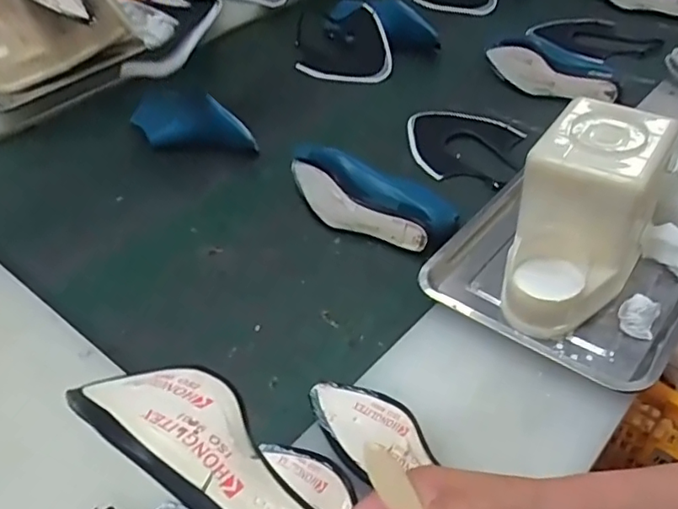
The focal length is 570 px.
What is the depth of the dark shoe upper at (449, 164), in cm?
96.5
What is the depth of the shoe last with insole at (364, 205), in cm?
83.2
